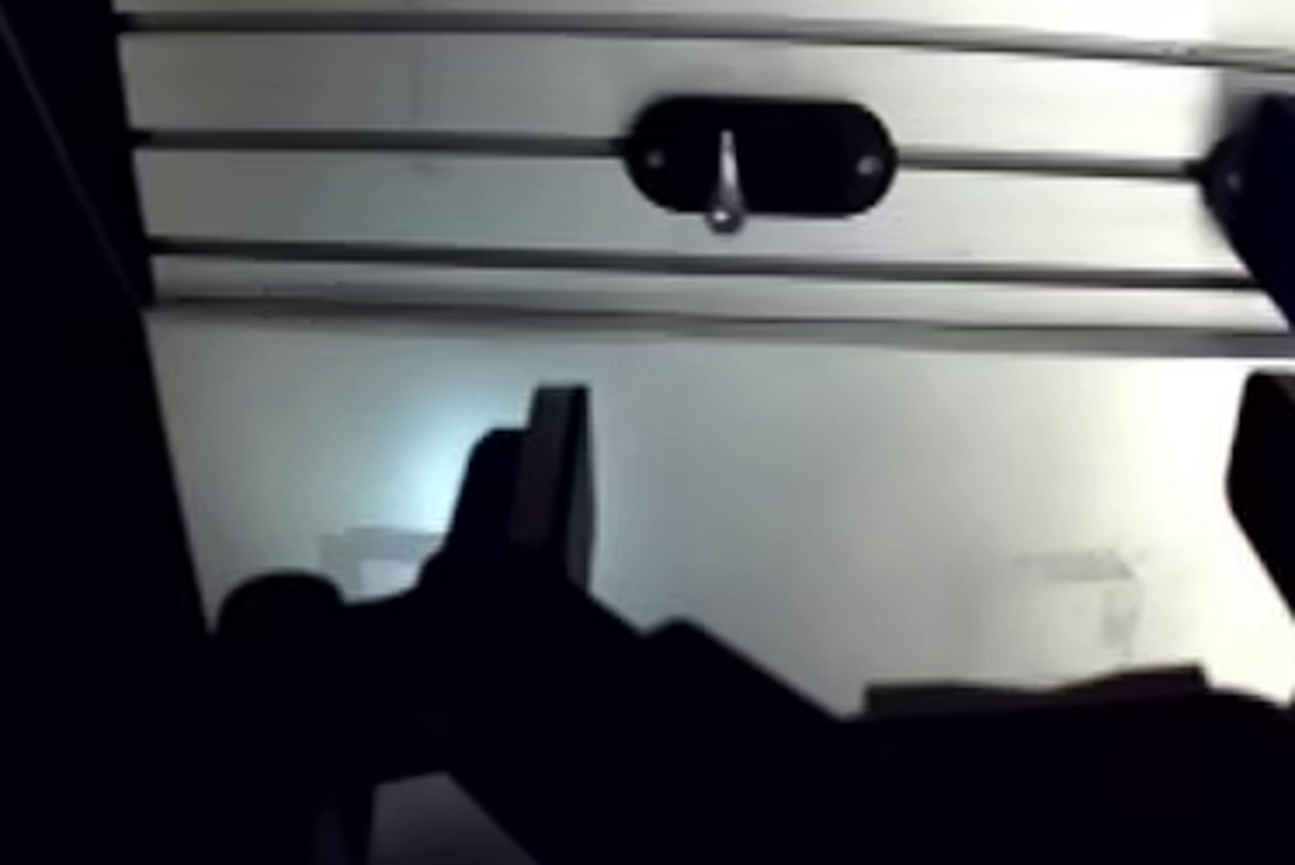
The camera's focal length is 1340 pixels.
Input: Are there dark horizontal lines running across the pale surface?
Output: Yes, several dark lines run across it.
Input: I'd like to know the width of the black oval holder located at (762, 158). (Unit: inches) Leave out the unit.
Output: 1.7
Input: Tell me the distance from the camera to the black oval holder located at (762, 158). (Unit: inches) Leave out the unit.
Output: 20.0
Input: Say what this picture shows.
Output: It shows a pale, grooved surface with a black rounded fitting on it, seen behind large dark silhouetted shapes.
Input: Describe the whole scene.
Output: A pale surface with dark horizontal grooves fills the upper part of the view, and a black rounded plate with a small shiny metal piece is mounted on it. Below is a plainer pale area with brighter patches of light and a few faint boxy shapes. Large dark silhouettes cover the left side and the bottom.
